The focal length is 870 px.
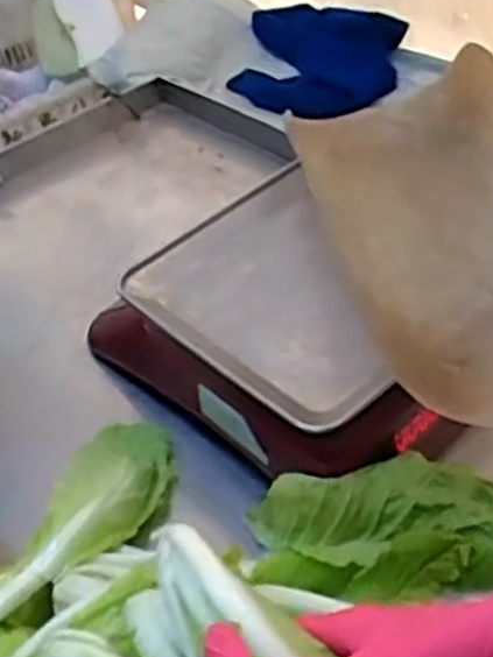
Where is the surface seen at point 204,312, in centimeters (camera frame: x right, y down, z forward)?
(-3.2, -1.3, 67.5)

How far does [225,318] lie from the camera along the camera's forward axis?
671 mm

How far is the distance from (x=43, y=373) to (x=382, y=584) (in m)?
0.405

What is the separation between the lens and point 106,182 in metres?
1.016

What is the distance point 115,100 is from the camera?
1.094 metres

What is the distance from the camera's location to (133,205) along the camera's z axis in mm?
992

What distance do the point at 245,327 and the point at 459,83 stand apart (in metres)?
0.295

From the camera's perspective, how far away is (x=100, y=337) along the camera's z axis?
792 mm

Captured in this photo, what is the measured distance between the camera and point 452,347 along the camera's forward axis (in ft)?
1.954

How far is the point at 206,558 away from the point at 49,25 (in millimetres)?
1148

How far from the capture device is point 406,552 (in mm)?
560

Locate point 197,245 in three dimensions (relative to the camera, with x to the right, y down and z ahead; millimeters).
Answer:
(-40, -70, 720)

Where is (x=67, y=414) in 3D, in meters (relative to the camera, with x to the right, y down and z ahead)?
(-0.160, 0.075, 0.788)

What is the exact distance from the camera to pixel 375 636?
16.98 inches

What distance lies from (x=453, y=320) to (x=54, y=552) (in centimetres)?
32.2

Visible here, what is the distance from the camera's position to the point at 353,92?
44.39 inches

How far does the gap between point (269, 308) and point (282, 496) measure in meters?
0.156
